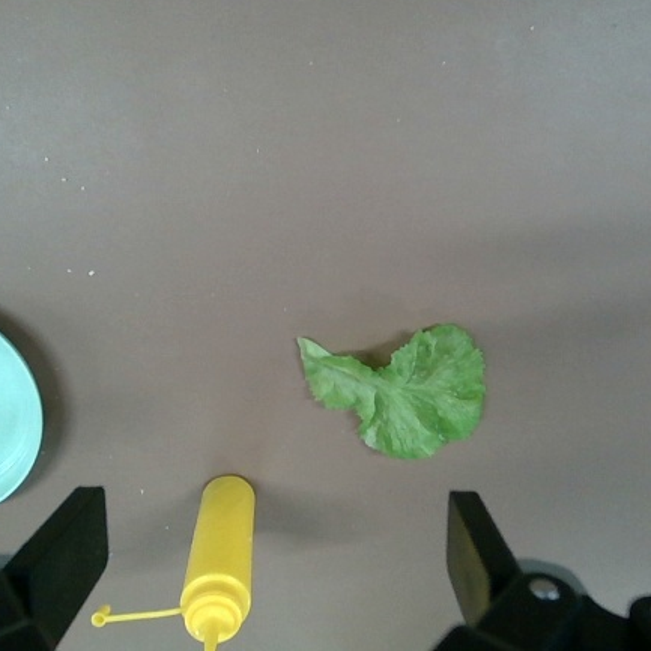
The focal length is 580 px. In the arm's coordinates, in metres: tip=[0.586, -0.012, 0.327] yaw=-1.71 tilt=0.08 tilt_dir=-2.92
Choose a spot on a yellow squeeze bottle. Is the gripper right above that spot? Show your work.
Yellow squeeze bottle: at (215, 597)
Where the gripper would land: (293, 290)
Gap right in the image ≈ -0.053 m
Gap up in the image ≈ -0.181 m
Image right, in the arm's axes = (cos(yaw), sin(yaw)) = (cos(-1.71), sin(-1.71)) = (-0.139, -0.990)
Image up, in the arm's axes = (-sin(yaw), cos(yaw)) = (0.990, -0.139)
Move = gap right · image right + gap up · image up = -0.053 · (-0.139, -0.990) + (-0.181) · (0.990, -0.139) = (-0.172, 0.078) m
Goal = tip + move = (0.586, -0.012) + (-0.172, 0.078) = (0.414, 0.066) m
Length of the move = √((-0.172)² + 0.078²) = 0.189 m
Lined up (within 0.02 m)? 0.189 ≥ 0.02, so no
